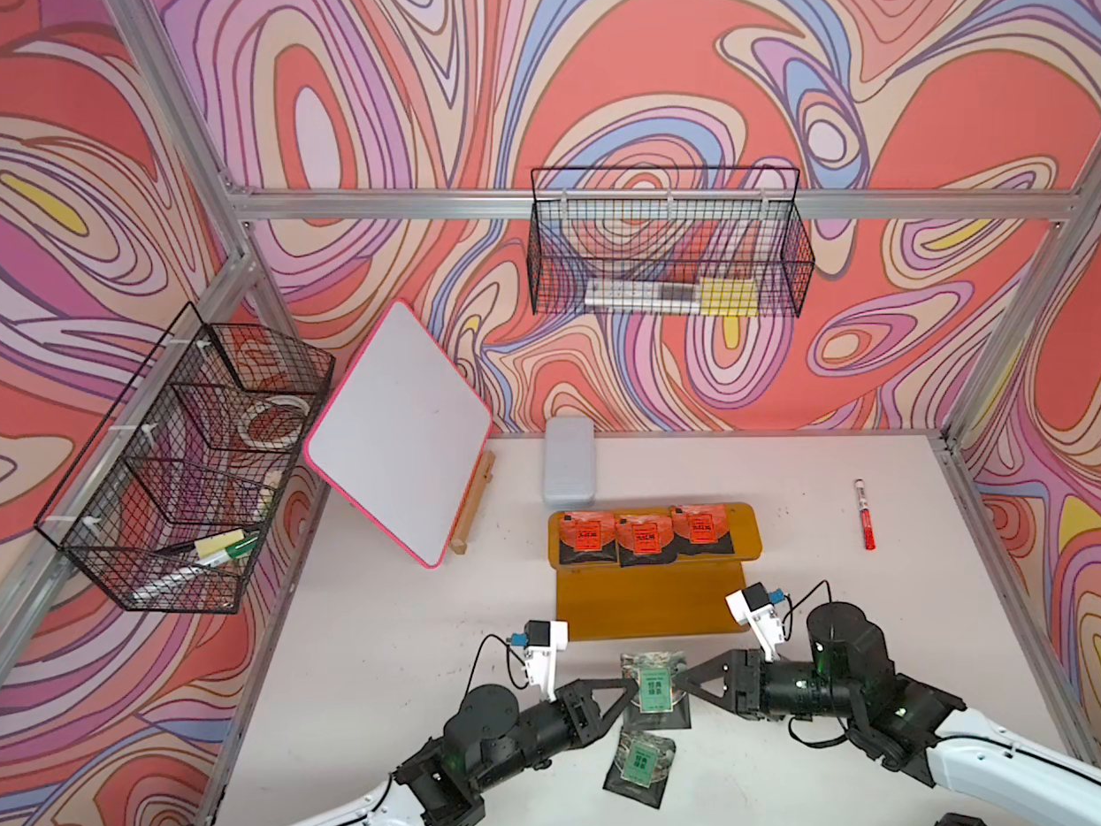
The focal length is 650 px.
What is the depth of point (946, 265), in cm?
101.0
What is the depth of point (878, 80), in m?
0.822
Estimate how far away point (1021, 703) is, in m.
0.909
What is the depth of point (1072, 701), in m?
0.951
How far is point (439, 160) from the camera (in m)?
0.889
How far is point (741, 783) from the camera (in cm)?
83.6
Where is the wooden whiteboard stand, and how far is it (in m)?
(469, 514), 1.050 m
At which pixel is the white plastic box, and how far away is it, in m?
(569, 450), 1.183 m
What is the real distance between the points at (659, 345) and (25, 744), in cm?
95.1
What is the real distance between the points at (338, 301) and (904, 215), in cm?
88.1
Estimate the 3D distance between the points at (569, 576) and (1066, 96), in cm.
92.6
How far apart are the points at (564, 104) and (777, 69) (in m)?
0.272
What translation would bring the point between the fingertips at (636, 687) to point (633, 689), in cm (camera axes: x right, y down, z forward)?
-0.3, 0.0, -0.6
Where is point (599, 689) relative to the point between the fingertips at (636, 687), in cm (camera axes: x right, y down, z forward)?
-4.3, -0.6, -2.8
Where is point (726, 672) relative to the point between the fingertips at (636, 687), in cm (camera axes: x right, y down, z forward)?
9.7, -3.2, -5.4
